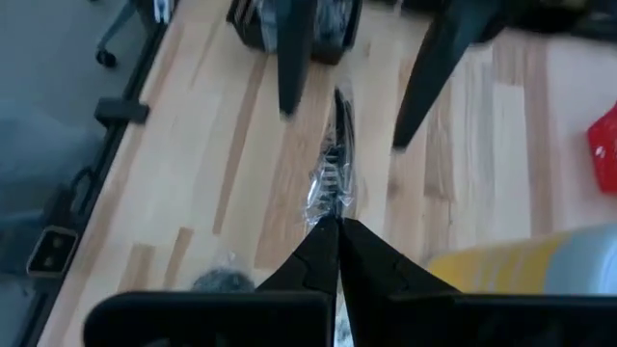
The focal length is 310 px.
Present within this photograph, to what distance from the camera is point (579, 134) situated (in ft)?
1.349

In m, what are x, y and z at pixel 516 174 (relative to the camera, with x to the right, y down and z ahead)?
(0.258, 0.000, 0.387)

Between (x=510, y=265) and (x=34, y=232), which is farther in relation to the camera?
(x=34, y=232)

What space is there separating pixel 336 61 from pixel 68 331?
41.5 cm

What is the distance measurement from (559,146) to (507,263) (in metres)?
0.298

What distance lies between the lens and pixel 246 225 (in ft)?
1.136

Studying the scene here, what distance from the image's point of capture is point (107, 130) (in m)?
0.369

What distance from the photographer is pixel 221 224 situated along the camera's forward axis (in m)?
0.345

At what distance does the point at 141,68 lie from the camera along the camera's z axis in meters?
0.398

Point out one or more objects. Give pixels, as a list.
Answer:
- clear bagged toiletry [335, 153]

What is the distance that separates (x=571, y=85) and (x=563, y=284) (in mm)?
414

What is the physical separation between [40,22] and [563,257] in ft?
6.361

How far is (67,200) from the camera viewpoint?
0.317 m

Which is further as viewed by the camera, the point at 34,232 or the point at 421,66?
the point at 34,232

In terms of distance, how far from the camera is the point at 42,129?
648 millimetres

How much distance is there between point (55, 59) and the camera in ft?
4.355

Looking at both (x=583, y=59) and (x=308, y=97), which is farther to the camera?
(x=583, y=59)

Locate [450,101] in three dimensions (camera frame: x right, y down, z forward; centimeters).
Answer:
(18.8, -9.7, 41.4)
